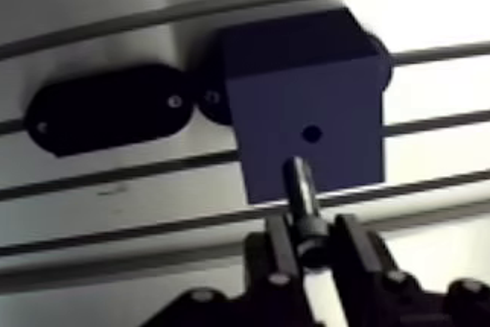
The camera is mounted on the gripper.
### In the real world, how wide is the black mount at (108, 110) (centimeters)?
roughly 4.5 centimeters

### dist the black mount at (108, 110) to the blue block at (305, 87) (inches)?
Close to 4.8 inches.

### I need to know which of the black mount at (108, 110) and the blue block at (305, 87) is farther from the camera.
That would be the black mount.

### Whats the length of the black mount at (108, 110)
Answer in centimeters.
I'd put the black mount at (108, 110) at 10.4 centimeters.

